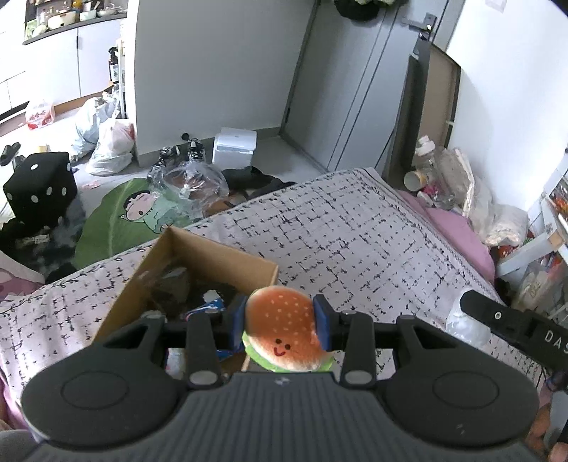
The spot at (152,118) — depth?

About 104.7 centimetres.

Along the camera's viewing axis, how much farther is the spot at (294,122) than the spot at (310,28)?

Around 39.8 centimetres deeper.

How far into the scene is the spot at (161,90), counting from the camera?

Somewhere near 97.3 centimetres.

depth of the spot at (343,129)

I'd estimate 125.6 centimetres.

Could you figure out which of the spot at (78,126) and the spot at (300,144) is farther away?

Farther: the spot at (300,144)

